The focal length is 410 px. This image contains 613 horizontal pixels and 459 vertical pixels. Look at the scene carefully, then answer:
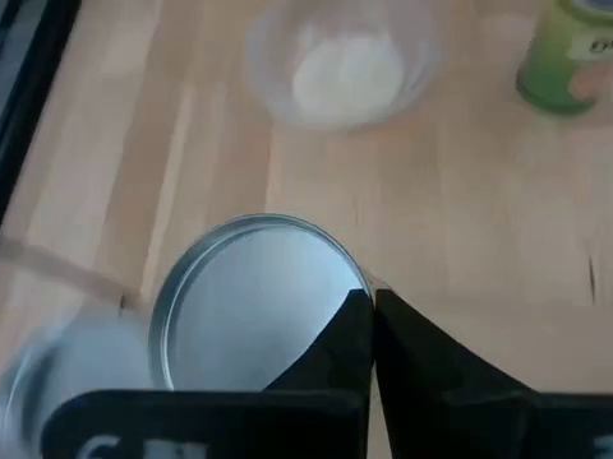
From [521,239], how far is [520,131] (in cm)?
9.4

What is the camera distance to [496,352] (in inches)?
8.86

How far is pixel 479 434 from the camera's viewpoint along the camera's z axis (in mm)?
44

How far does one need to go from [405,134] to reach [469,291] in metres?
0.141

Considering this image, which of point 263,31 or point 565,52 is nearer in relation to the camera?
point 565,52

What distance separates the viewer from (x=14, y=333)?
0.337 metres

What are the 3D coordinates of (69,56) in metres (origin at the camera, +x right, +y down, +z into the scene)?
(-0.254, -0.186, 0.459)

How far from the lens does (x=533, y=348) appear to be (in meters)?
0.222

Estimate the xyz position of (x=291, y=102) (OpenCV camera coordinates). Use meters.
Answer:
(-0.012, -0.109, 0.357)

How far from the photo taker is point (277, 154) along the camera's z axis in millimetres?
359

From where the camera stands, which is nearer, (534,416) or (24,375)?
(534,416)

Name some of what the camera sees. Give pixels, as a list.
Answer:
- can (253, 304)

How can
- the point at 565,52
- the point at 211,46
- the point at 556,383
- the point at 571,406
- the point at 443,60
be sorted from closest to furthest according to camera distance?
the point at 571,406 → the point at 556,383 → the point at 565,52 → the point at 443,60 → the point at 211,46

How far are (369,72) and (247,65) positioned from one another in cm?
10.5

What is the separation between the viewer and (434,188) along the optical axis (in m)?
0.320

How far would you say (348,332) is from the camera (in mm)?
78

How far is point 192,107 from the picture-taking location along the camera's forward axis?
0.399 meters

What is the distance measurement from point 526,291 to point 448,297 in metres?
0.053
